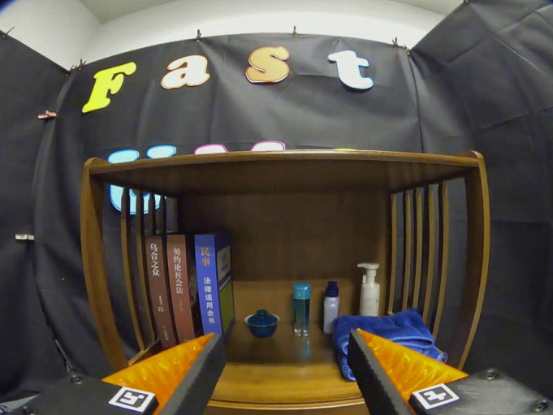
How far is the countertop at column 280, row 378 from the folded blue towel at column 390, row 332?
About 20.4 centimeters apart.
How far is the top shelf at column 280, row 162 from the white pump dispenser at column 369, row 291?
About 39.3 centimeters apart.
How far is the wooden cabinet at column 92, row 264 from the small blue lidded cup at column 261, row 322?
About 35.7 centimeters apart.
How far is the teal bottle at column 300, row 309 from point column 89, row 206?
About 45.5 centimeters apart.
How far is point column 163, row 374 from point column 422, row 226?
About 50.8 centimeters apart.
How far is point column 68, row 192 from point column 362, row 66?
About 135.0 centimeters apart.
